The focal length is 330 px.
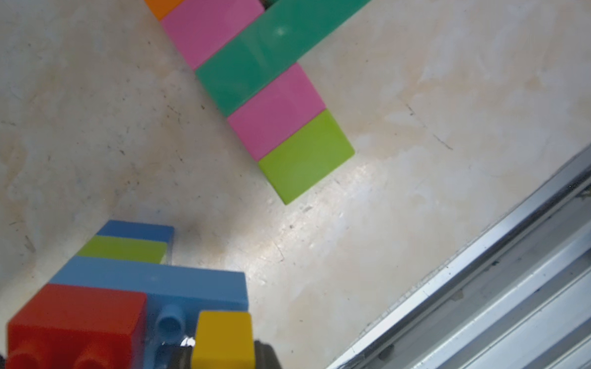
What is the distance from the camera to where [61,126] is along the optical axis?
0.424 feet

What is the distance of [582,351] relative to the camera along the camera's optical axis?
206 millimetres

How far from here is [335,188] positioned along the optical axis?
162 millimetres

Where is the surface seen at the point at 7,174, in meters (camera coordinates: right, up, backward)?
(-0.132, 0.004, -0.129)

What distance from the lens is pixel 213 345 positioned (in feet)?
0.259

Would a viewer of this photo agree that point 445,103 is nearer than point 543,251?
Yes

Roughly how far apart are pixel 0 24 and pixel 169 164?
0.091m

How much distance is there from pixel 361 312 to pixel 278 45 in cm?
13.0

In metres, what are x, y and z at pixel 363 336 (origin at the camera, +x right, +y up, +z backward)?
(0.032, -0.072, -0.186)

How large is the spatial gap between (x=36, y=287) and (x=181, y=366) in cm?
12.2

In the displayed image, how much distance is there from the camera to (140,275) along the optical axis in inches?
4.02

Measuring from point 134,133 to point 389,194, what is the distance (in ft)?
0.396

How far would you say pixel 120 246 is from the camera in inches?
4.65

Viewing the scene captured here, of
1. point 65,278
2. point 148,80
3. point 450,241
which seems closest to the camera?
point 65,278

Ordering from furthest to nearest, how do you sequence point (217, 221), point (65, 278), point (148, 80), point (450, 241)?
point (450, 241) > point (217, 221) > point (148, 80) > point (65, 278)

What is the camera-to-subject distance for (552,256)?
189 mm

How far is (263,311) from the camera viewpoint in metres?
0.170

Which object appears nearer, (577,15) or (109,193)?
(109,193)

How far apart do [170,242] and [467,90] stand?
0.144 meters

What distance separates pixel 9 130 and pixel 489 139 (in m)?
0.218

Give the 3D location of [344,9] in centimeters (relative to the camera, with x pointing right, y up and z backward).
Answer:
(1.5, 5.5, -11.3)

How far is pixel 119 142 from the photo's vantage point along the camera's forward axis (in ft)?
0.447

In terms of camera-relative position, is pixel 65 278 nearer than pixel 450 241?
Yes
